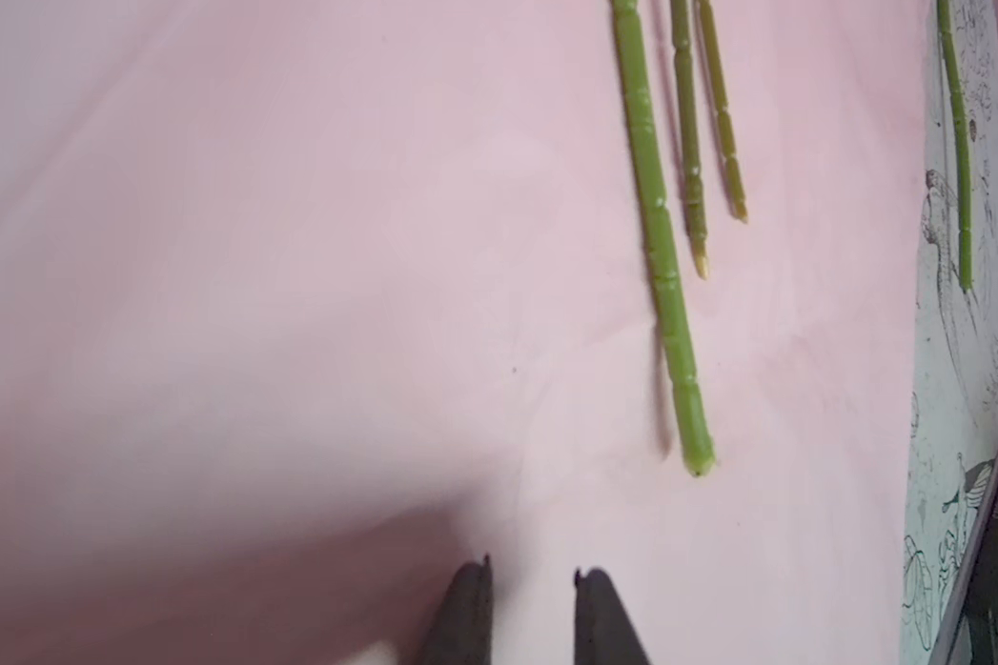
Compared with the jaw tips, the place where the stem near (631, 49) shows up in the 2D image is higher.
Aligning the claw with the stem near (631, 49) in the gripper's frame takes 0.02 m to the right and 0.06 m up.
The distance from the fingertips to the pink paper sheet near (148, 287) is 0.07 m.
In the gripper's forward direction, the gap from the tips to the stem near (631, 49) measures 0.07 m.
